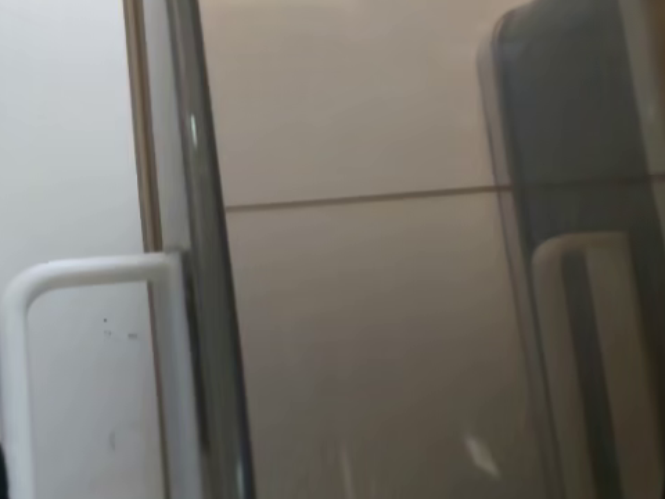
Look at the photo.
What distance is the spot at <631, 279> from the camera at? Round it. Roughly 11 in from the viewpoint.
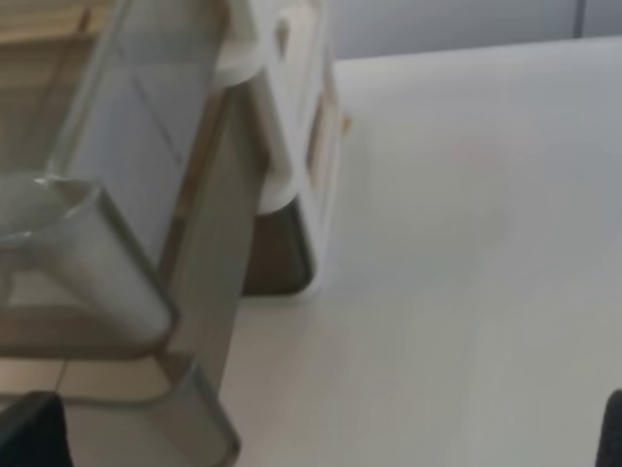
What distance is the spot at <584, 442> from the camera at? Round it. Roughly 13 in from the viewpoint.
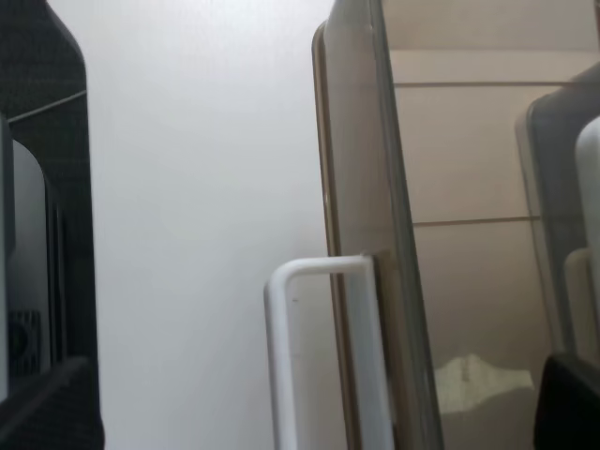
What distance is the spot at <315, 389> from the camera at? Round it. Roughly 12 in from the viewpoint.
